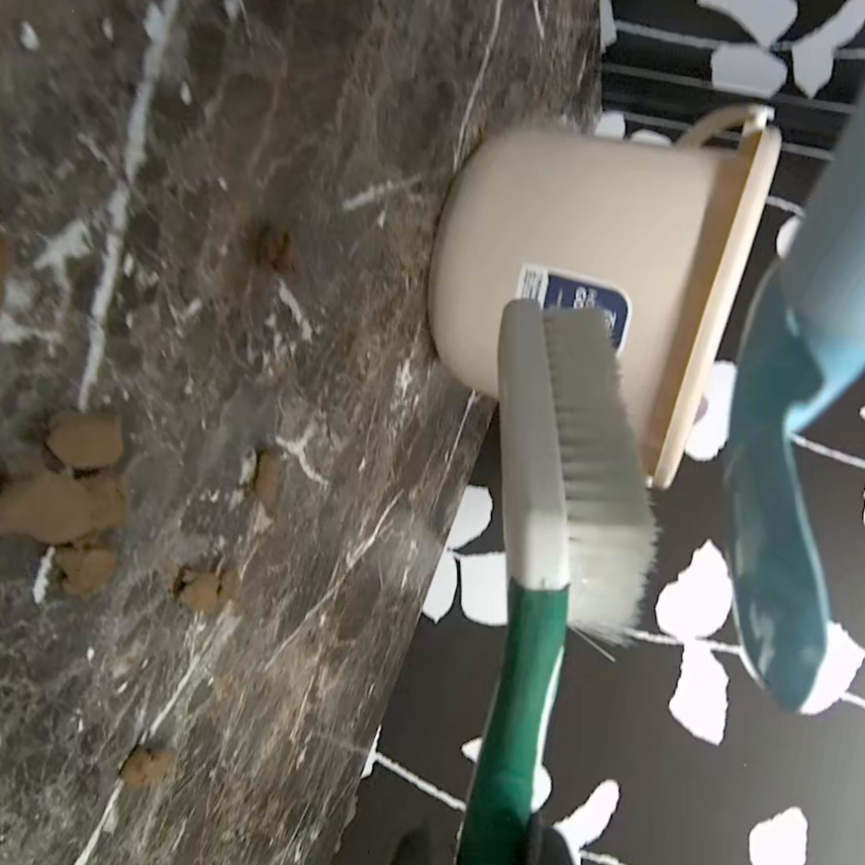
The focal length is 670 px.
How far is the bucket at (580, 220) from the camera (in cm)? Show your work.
Real span ~ 17.8 cm
Opposite edges: (444, 212), (732, 304)
Apparent span = sqrt((732 - 444)**2 + (304 - 212)**2) = 302 px
Depth = focal length * real span / apparent span = 670 * 17.8 / 302 = 39.5 cm
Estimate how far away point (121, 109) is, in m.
0.195
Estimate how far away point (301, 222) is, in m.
0.289
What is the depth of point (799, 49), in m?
0.649
